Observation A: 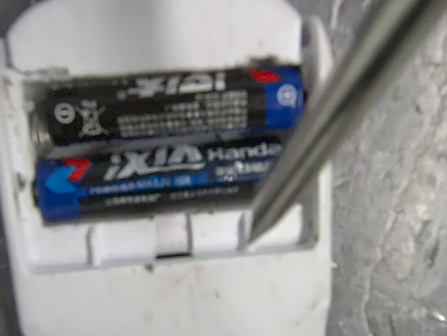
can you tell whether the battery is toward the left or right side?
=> Left
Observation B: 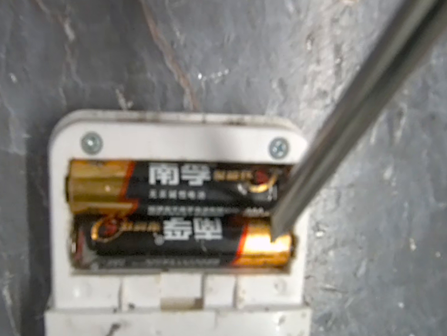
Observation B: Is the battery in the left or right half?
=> Left
